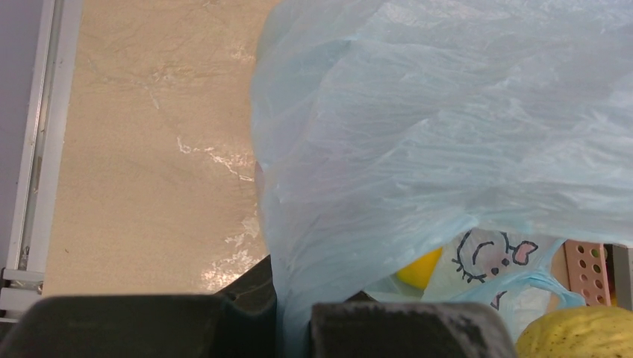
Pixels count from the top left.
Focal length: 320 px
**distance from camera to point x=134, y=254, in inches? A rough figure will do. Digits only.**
12

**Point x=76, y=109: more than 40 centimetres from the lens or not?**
No

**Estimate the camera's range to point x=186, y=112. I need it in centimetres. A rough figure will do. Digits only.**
30

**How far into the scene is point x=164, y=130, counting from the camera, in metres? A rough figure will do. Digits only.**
0.30

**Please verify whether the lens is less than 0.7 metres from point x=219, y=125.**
Yes

